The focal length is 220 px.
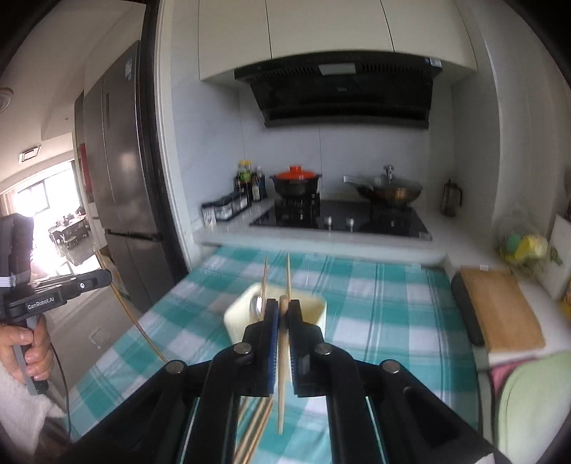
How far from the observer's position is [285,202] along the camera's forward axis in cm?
101.6

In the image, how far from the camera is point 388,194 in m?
0.75

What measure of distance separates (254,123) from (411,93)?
0.90 metres

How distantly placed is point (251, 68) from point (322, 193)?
791 mm

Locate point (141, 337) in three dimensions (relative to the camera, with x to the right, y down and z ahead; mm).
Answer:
(-369, 241, 460)

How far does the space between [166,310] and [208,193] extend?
0.64 meters

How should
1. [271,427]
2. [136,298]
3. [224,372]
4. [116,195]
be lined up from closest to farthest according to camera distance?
[224,372] → [271,427] → [116,195] → [136,298]

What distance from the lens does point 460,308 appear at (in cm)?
41.7

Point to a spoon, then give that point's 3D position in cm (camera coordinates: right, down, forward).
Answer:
(256, 305), at (-5.0, 12.0, 43.2)

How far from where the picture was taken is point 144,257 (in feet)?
3.67

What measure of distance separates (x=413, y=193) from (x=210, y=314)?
2.759 ft

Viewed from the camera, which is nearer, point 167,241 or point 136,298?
point 167,241

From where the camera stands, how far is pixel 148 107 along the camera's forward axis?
2.107 feet

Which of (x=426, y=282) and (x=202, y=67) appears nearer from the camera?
(x=426, y=282)

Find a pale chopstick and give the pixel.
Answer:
(281,375)

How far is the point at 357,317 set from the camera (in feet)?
1.62

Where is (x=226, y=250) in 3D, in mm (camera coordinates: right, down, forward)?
(-221, 15, 866)

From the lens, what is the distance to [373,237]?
0.74 meters

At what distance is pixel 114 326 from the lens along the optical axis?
4.999 feet
